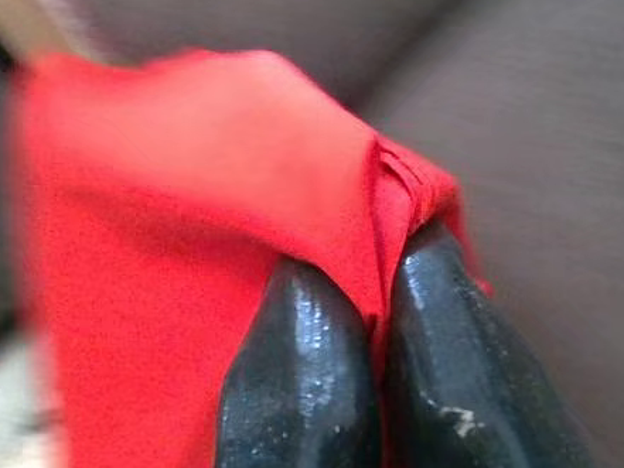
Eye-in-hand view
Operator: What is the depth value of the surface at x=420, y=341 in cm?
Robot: The image puts the surface at x=420, y=341 at a depth of 6 cm.
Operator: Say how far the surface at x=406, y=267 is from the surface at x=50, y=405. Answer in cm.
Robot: In the real scene, the surface at x=406, y=267 and the surface at x=50, y=405 are separated by 10 cm, point to point.
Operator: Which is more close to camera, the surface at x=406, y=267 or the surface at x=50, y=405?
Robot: Looking at the surface at x=406, y=267 and the surface at x=50, y=405, the camera sits closer to the surface at x=406, y=267.
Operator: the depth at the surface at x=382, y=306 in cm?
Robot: Relative to the camera, the surface at x=382, y=306 sits at a depth of 7 cm.
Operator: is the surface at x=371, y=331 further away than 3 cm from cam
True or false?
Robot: True.
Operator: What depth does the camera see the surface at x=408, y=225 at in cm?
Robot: In camera coordinates, the surface at x=408, y=225 has a depth of 7 cm.
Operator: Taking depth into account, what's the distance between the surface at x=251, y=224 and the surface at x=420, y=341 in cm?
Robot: The distance from the surface at x=251, y=224 to the surface at x=420, y=341 is 3 cm.
